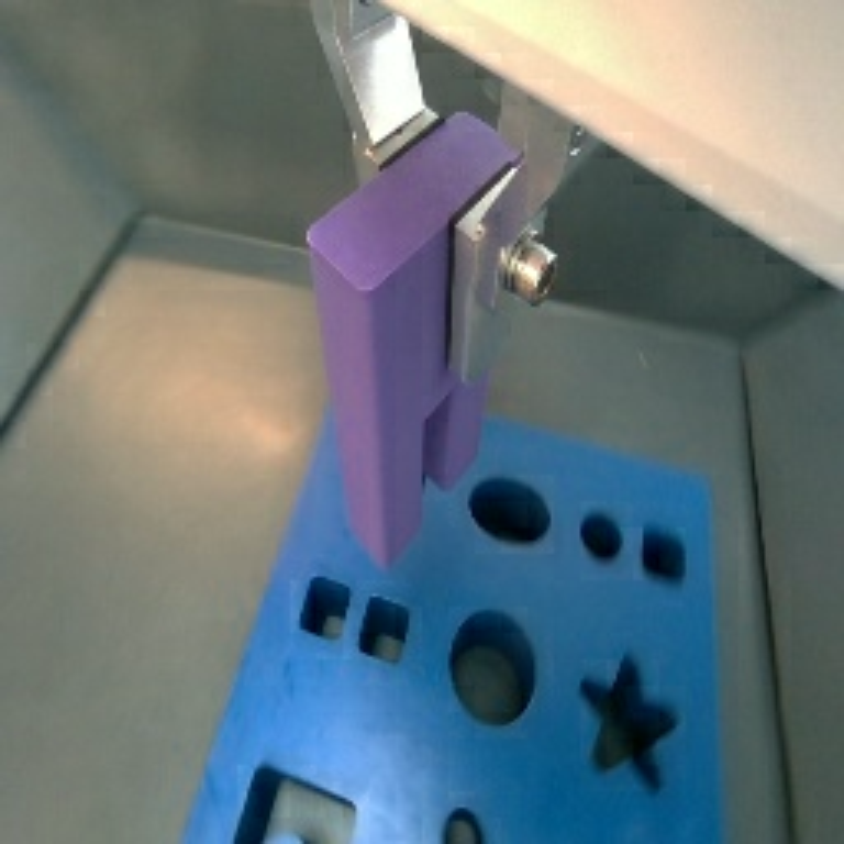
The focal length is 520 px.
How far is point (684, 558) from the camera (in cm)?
27.6
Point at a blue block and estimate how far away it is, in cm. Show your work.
Position in the image: (568, 591)
Edges: (252, 633), (713, 633)
Span in the image = 713 − 252 = 461 px
Actual span ≈ 23.5 cm
Distance from the camera = focal length × actual span / span in the image = 520 × 23.5 / 461 = 26.5 cm
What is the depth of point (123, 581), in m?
0.327
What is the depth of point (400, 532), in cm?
17.8
